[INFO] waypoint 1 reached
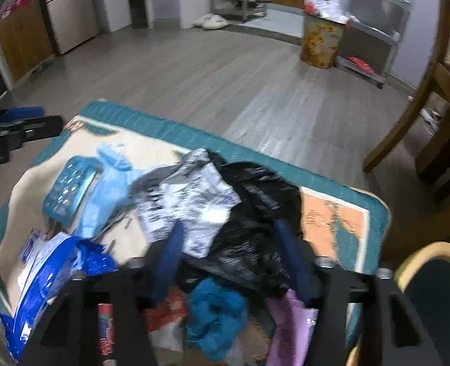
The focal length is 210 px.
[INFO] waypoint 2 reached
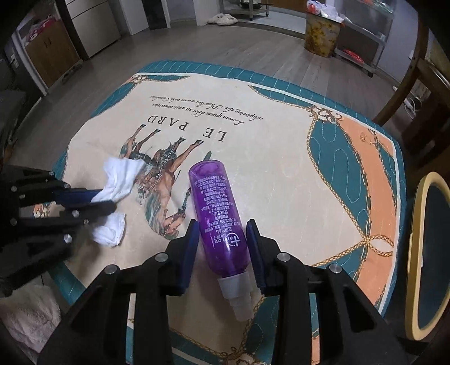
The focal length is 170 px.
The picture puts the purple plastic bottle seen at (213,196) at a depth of 124 millimeters.
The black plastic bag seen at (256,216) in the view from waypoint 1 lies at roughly 130 millimeters from the camera.
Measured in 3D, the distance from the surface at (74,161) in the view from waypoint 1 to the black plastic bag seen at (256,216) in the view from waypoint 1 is 261 millimeters.
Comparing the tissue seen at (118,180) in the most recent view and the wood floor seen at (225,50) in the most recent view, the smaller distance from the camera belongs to the tissue.
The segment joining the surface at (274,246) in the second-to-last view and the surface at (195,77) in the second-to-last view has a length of 842 millimeters.
